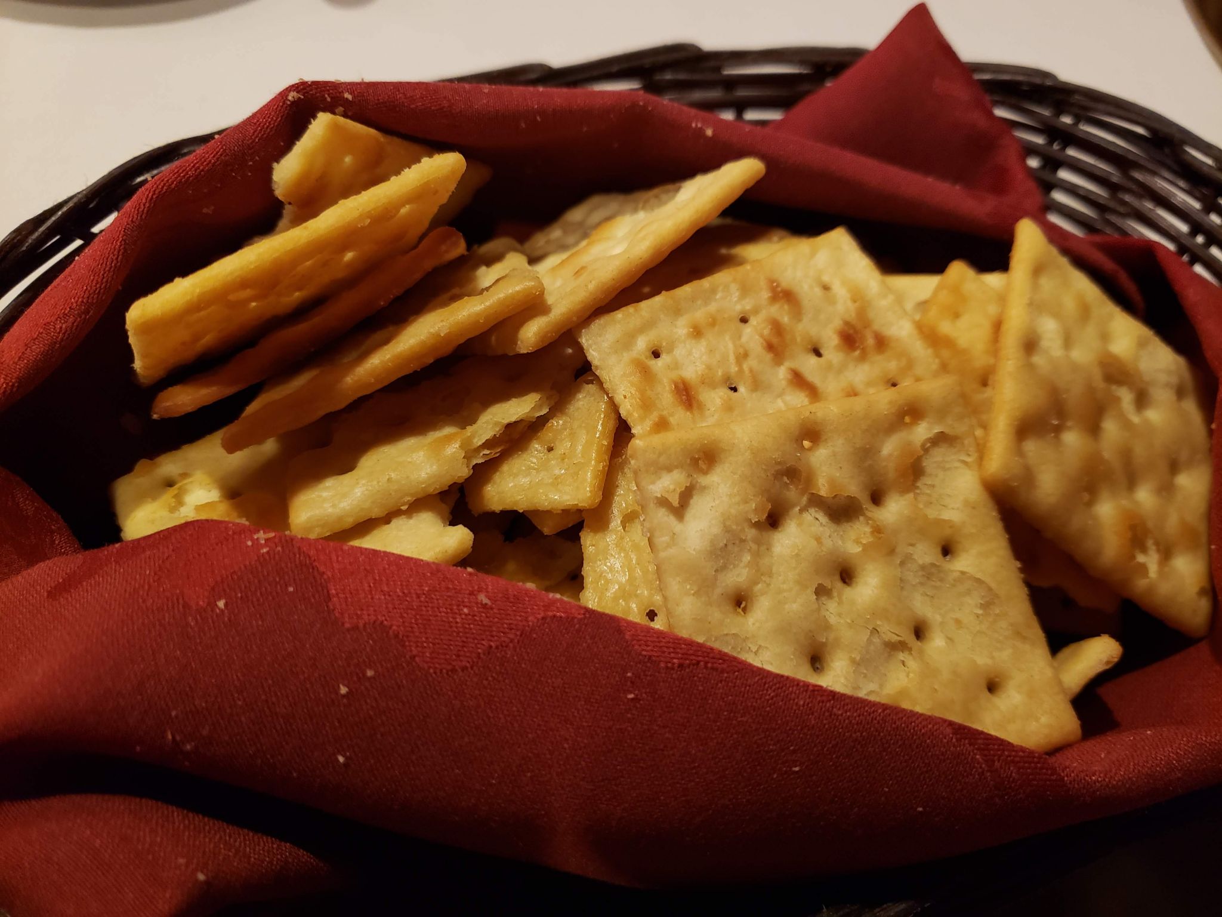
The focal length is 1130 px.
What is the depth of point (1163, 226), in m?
0.182
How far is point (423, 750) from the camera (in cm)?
11.5
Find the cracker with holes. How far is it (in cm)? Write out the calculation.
Pixel: (853, 557)
Edges: (644, 437), (1077, 723)
Apparent size = sqrt((1077 - 644)^2 + (723 - 437)^2) = 519 px
Real size: about 6.5 cm
Depth = focal length * real size / apparent size = 1130 * 6.5 / 519 = 14.2 cm
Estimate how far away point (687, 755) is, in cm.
11.5
